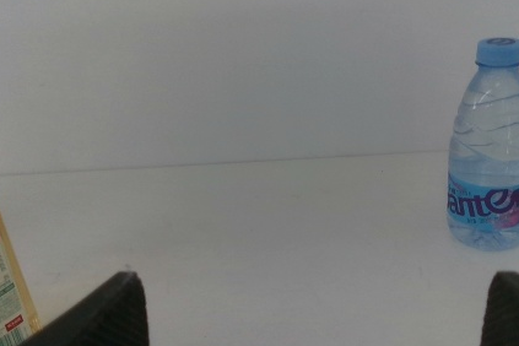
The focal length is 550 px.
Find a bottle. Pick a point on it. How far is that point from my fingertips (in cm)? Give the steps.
Where the fingertips would meet: at (312, 318), depth ≈ 11.9 cm
Bottle: at (495, 133), depth ≈ 41.5 cm
Ahead = object depth - fingertip depth = 41.5 - 11.9 = 29.6 cm
Right of the fingertips ≈ 15.4 cm
Down from the fingertips ≈ -5.8 cm
Distance = √(ahead² + right² + down²) = √(29.6² + 15.4² + (-5.8)²) = 33.9 cm
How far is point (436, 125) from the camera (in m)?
0.614
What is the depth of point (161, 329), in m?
0.395
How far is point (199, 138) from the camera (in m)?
0.636
